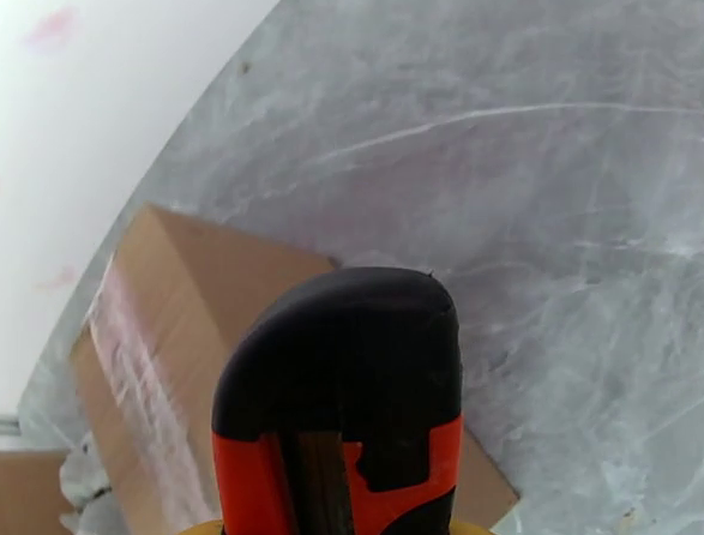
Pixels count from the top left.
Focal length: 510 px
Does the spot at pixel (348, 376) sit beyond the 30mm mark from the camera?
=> yes
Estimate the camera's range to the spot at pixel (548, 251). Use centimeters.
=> roughly 29.6cm
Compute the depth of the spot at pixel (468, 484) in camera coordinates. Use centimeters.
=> roughly 25.9cm
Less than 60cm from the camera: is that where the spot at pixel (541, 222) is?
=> yes
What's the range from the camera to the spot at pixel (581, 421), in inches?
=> roughly 10.4in
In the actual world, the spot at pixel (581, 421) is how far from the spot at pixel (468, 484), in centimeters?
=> roughly 7.6cm
